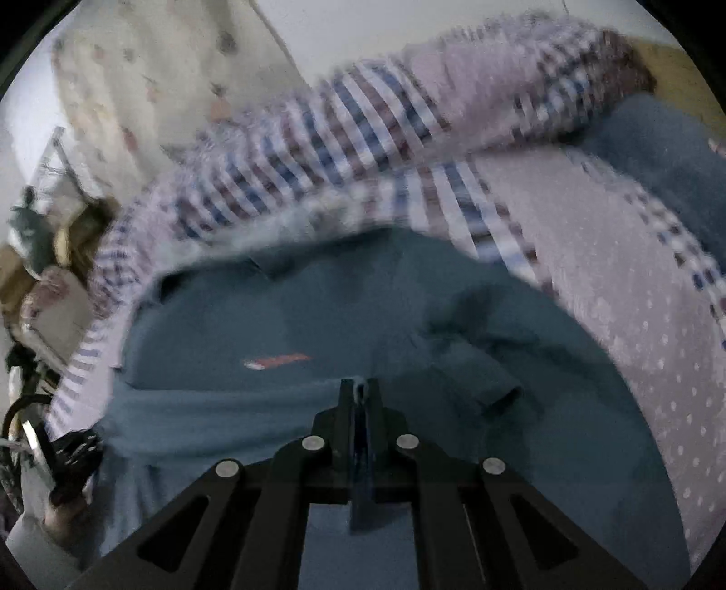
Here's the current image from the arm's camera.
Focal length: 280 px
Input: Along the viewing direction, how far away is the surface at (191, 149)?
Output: Looks like 0.485 m.
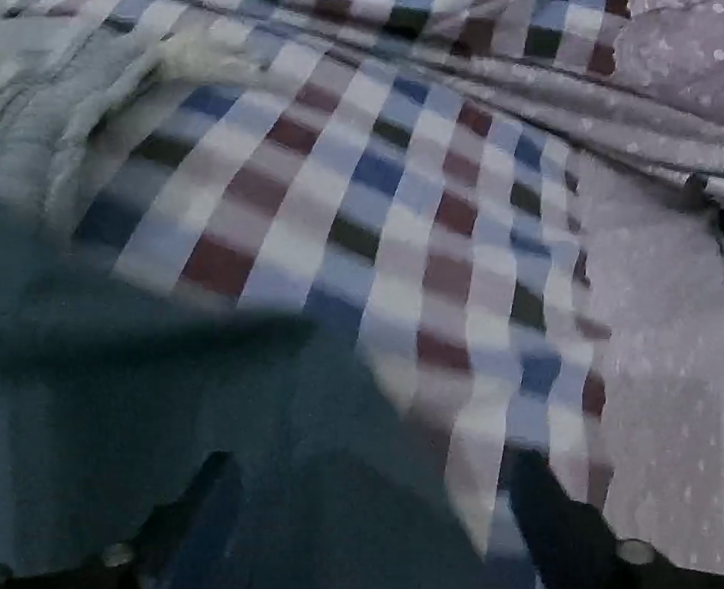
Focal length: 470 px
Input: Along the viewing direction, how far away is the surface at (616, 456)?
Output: Looks like 0.207 m.
